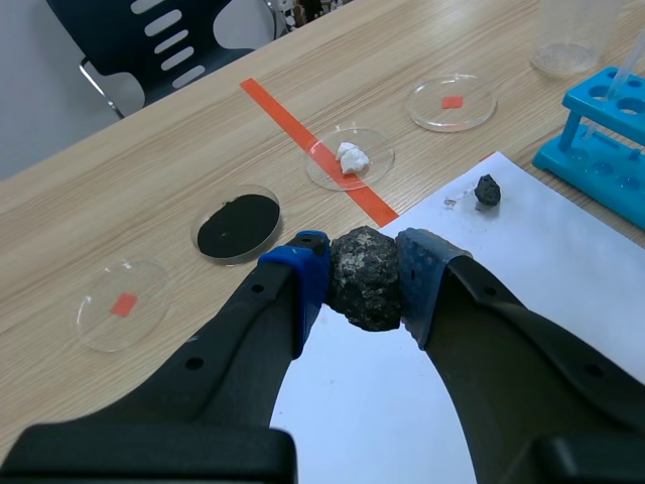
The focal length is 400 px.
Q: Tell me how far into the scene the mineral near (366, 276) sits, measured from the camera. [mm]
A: 140
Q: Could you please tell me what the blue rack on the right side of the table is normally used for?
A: It is normally used to hold test tubes upright.
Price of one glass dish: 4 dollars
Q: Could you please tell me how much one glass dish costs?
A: 4 dollars
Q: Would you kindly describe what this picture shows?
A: A gripper holds a dark, rough lump above a wooden table with a white sheet of paper, several round dishes, a strip of red tape and a blue rack.
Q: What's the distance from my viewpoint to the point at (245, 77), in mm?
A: 545
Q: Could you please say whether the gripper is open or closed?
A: Closed around a dark lump
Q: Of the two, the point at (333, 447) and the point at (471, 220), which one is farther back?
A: point at (471, 220)
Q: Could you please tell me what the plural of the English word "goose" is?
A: Geese
